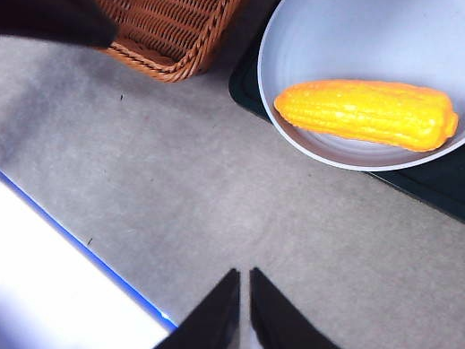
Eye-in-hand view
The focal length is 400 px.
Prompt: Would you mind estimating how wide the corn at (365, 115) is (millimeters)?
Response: Probably around 45 mm.

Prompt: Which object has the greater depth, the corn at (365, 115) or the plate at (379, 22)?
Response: That would be the plate.

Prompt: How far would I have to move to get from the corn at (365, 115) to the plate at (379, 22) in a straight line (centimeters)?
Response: About 11.0 cm apart.

